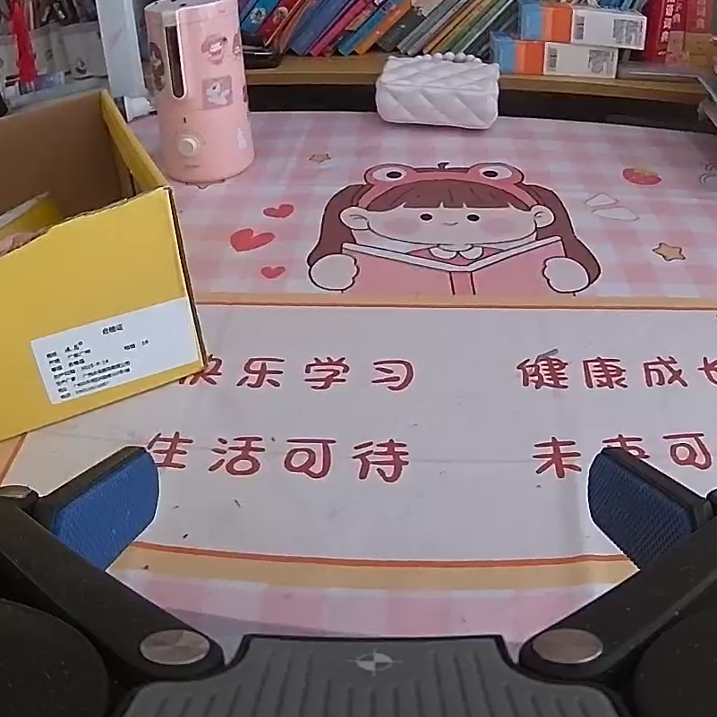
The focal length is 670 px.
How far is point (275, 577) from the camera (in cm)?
26.2
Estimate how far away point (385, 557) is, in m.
0.271
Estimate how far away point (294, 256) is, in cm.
47.2
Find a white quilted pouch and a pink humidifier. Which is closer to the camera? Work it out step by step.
White quilted pouch: at (439, 98), depth ~ 63.7 cm
Pink humidifier: at (200, 94), depth ~ 53.0 cm
Comparison: 53.0 < 63.7
Closer to the camera: pink humidifier
